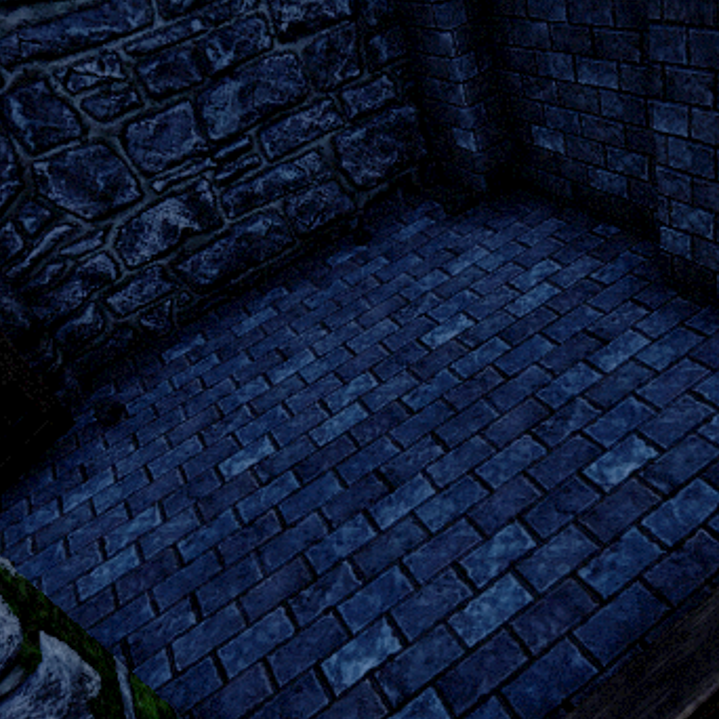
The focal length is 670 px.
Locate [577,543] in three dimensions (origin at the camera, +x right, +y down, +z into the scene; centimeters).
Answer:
(97, 81, 301)

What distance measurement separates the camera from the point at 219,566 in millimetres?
3561

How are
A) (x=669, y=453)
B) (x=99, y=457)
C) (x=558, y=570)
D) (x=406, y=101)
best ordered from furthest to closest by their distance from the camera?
1. (x=406, y=101)
2. (x=99, y=457)
3. (x=669, y=453)
4. (x=558, y=570)

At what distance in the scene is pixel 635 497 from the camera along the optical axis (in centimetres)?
308

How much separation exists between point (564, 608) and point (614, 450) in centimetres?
86

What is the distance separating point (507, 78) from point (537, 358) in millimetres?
2204

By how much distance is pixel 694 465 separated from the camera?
3.10m

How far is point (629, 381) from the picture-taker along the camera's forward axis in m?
3.59

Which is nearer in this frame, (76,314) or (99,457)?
(99,457)

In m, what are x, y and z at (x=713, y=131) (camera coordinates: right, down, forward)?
(1.69, -1.09, 3.12)

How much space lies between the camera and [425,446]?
3.71 m

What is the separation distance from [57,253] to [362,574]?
3.15 meters

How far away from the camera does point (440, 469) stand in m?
3.56

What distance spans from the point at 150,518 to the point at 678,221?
344cm

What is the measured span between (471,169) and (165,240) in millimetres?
2466

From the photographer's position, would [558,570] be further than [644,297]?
No

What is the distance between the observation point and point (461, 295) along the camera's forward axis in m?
4.62

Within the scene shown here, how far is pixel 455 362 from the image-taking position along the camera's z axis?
13.6 feet

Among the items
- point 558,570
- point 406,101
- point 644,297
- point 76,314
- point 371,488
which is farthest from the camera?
point 406,101

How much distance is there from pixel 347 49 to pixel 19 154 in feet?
7.96

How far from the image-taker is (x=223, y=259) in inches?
210

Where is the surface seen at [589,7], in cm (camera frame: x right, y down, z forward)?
(133, -203, 375)
